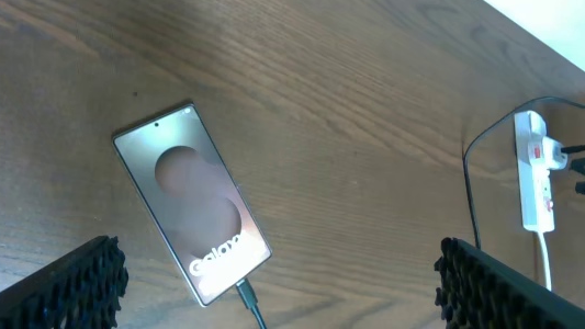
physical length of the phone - 159 mm
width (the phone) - 74 mm
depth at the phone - 307 mm
